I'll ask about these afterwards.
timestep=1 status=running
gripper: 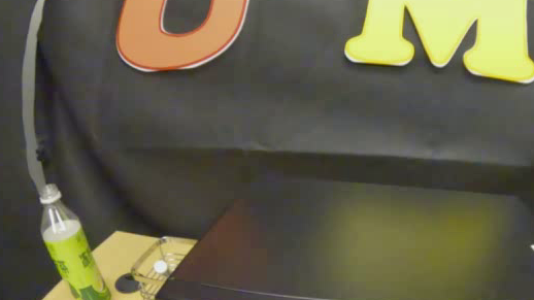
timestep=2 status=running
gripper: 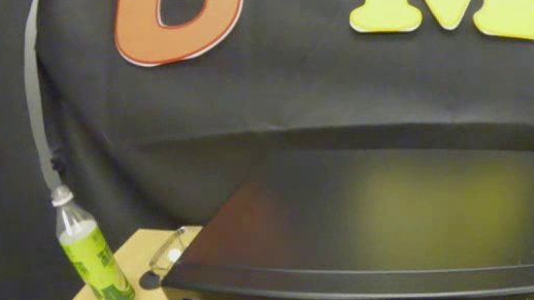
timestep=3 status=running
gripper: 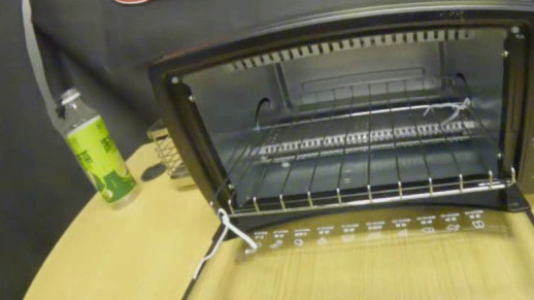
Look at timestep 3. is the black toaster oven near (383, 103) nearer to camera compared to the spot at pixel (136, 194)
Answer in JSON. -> {"value": true}
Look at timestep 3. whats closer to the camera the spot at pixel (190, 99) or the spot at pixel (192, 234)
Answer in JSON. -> {"value": "spot at pixel (190, 99)"}
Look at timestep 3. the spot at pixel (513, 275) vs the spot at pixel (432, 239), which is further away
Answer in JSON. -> {"value": "spot at pixel (432, 239)"}
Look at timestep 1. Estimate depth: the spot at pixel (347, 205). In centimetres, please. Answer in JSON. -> {"value_cm": 30.2}
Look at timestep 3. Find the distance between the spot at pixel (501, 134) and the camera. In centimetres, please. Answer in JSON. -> {"value_cm": 20.3}
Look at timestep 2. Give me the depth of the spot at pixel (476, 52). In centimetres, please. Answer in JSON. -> {"value_cm": 43.4}
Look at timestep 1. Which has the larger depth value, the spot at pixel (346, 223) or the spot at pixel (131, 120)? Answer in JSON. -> {"value": "spot at pixel (131, 120)"}
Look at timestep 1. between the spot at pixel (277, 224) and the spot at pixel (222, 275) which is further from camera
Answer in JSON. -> {"value": "spot at pixel (277, 224)"}
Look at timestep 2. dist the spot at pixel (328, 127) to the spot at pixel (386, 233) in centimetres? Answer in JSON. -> {"value_cm": 34.7}
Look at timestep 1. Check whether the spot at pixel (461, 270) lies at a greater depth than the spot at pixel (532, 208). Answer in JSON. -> {"value": false}
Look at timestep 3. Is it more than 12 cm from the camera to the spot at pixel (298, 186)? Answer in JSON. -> {"value": true}
